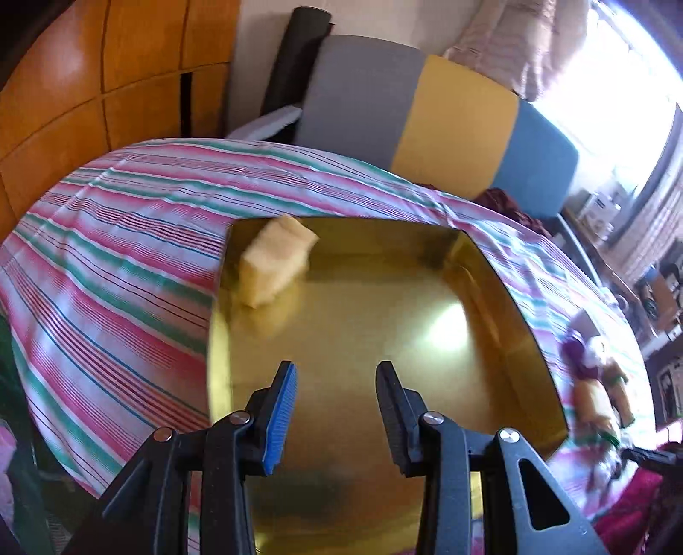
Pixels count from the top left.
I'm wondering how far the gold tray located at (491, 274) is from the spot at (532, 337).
9cm.
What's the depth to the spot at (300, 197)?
35cm.
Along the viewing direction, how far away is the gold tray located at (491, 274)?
26cm.
